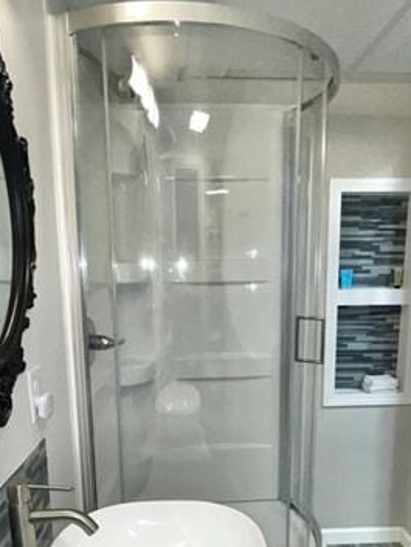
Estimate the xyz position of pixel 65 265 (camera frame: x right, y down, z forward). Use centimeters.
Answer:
(-46, -1, 162)

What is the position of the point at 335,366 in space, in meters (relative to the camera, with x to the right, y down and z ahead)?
(0.68, 0.50, 2.45)

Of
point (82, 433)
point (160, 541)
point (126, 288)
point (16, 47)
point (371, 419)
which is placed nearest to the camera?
point (160, 541)

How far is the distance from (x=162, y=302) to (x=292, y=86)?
3.28ft

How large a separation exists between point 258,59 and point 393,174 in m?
0.91

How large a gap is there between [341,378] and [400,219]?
0.86 meters

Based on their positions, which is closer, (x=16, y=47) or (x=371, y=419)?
(x=16, y=47)

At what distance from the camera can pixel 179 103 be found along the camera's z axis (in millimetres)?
2088

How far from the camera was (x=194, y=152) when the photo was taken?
7.17 feet

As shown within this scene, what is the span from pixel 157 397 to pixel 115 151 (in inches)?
39.6

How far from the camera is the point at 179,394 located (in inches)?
83.5

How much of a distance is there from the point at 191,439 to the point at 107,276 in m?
0.84

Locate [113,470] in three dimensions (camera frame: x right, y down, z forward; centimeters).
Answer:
(-36, 79, 181)

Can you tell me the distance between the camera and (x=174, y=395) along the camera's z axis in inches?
83.0

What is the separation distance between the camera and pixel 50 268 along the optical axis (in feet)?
4.87

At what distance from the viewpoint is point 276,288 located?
2.25 metres

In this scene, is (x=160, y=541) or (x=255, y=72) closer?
(x=160, y=541)

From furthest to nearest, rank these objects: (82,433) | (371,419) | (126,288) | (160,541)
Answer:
(371,419) > (126,288) > (82,433) > (160,541)

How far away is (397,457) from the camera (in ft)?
7.90

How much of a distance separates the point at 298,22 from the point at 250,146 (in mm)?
483

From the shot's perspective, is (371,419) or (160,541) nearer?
(160,541)

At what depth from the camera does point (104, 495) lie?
1.74 meters

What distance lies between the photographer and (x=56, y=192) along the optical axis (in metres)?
1.60
